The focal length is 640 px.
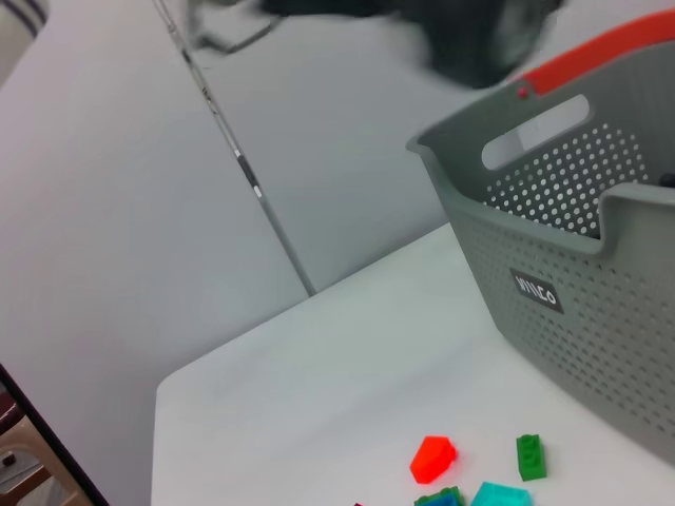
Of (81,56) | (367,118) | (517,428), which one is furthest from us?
(367,118)

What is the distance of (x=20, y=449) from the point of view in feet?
6.08

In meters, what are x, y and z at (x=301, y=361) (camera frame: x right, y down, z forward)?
(-0.047, 0.116, 0.702)

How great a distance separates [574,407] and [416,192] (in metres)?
0.44

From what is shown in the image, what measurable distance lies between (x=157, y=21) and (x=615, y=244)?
1.938ft

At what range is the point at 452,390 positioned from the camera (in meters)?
0.54

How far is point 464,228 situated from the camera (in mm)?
490

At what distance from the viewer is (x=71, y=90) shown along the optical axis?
2.375ft

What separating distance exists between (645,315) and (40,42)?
0.67 meters

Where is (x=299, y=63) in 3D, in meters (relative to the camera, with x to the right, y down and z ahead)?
(-0.054, -0.229, 0.765)

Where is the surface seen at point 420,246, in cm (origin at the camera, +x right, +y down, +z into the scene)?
(9.9, -1.2, 83.1)

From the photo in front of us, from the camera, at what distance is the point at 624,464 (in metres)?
0.40

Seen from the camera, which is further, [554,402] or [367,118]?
[367,118]

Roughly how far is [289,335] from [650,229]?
0.54 metres

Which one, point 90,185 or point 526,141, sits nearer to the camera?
point 90,185

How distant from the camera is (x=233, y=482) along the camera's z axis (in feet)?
1.85

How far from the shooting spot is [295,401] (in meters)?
0.63

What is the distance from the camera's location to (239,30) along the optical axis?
73.9 centimetres

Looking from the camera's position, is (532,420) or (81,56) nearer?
(532,420)

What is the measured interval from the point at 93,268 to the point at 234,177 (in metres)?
0.21

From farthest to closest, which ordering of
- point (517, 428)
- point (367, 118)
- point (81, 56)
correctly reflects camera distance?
1. point (367, 118)
2. point (81, 56)
3. point (517, 428)

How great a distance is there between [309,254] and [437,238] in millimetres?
169

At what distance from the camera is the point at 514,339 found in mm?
530
